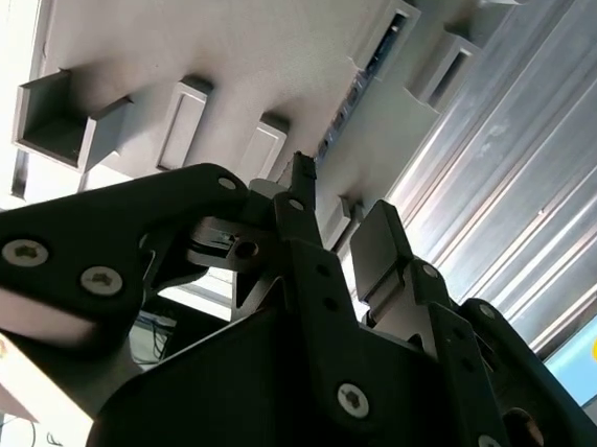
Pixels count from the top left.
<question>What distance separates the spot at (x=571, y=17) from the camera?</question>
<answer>21.1 cm</answer>
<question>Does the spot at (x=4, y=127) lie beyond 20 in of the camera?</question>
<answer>no</answer>
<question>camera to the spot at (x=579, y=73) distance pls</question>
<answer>22.5 cm</answer>
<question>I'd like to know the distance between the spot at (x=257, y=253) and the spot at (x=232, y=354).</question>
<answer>4.3 cm</answer>
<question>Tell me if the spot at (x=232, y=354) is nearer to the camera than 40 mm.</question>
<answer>no</answer>
